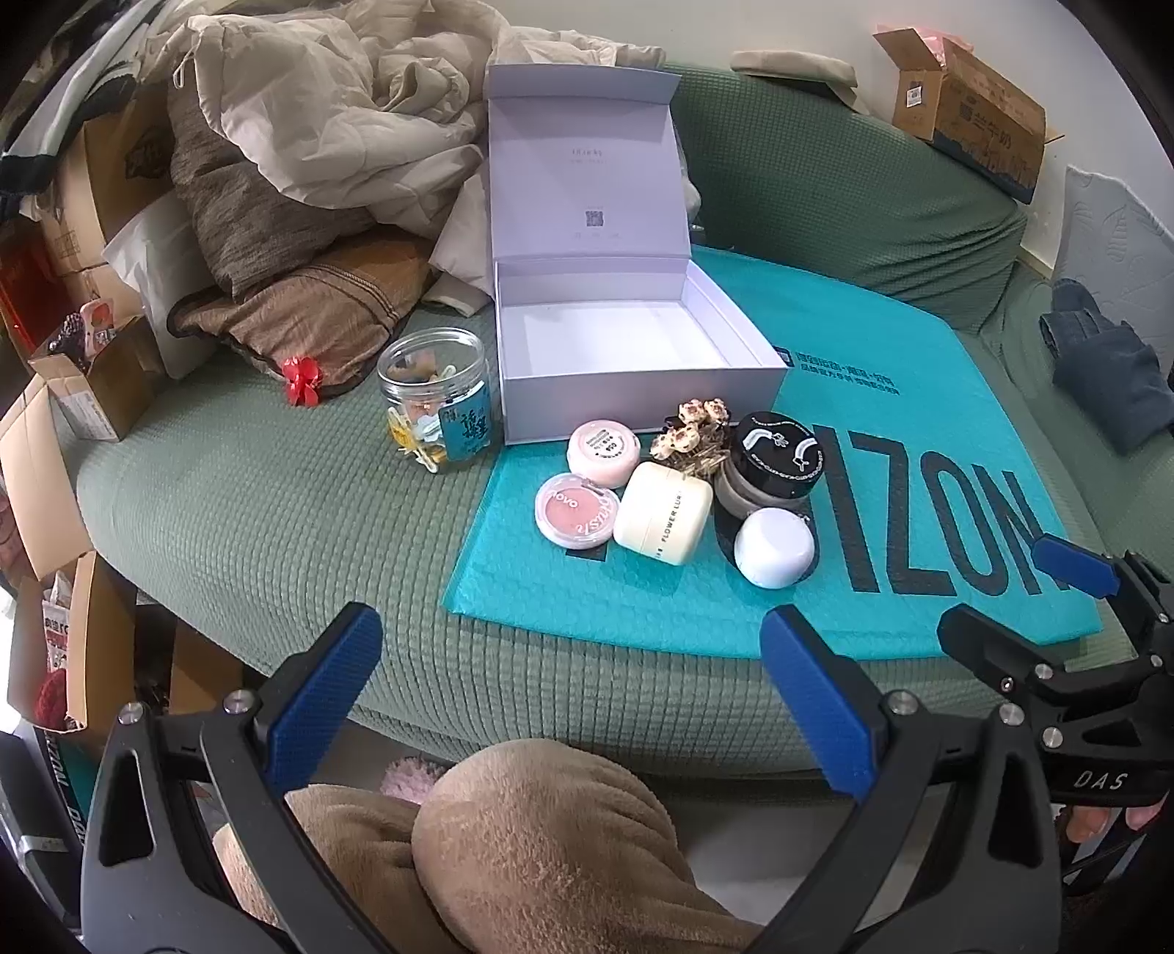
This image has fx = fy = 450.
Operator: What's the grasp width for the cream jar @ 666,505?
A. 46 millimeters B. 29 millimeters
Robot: A.
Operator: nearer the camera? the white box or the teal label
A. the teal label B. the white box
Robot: A.
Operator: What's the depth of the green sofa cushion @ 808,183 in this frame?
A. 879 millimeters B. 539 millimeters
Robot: B.
